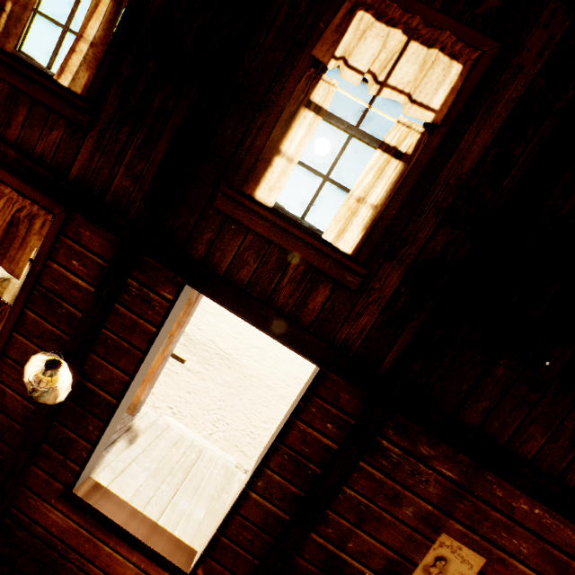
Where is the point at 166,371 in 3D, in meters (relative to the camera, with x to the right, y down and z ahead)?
(-2.95, 2.05, 7.01)

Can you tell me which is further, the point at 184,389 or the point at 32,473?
the point at 184,389

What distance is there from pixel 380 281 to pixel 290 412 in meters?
1.28

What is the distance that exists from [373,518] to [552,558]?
1.32m

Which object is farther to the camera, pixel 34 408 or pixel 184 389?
pixel 184 389

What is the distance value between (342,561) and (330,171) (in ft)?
10.4

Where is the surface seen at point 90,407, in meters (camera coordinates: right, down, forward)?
(-1.75, 1.06, 2.54)

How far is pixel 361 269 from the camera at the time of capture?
213cm

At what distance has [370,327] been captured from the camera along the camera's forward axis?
2.21 meters

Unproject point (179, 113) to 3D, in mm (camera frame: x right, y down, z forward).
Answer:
(-855, -1374, 2271)

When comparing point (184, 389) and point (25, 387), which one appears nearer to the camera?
point (25, 387)

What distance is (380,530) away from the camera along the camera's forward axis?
2.31 m

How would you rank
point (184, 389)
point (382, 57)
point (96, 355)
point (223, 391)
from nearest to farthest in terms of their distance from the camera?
point (382, 57)
point (96, 355)
point (184, 389)
point (223, 391)

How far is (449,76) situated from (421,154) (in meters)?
0.54

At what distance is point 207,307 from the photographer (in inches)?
502

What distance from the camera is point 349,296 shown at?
2211mm

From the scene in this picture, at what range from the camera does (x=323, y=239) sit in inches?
88.0

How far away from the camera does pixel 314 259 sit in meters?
2.20

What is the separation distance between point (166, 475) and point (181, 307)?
305cm

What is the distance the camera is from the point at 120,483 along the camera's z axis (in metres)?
3.67

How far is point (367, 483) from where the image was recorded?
229cm

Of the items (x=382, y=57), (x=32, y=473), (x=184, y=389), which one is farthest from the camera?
(x=184, y=389)

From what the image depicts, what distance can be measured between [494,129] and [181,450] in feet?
18.2
